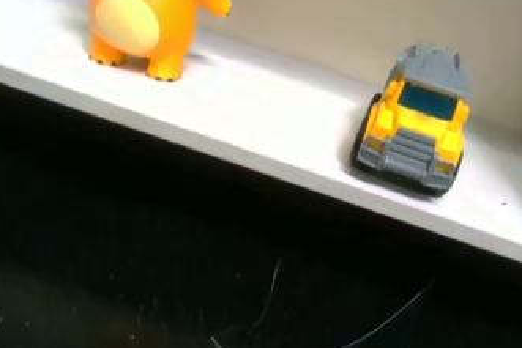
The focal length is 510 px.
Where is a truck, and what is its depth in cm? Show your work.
Position in the image: (409, 137)
Edge pixels: (375, 99), (462, 131)
Size in pixels = sqrt((462 - 375)^2 + (131 - 99)^2) = 93 px
Physical size ≈ 5.4 cm
Distance = focal length * physical size / size in pixels = 510 * 5.4 / 93 = 29.6 cm
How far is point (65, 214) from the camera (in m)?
0.353
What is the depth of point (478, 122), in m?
0.453
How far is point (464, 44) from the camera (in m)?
0.426
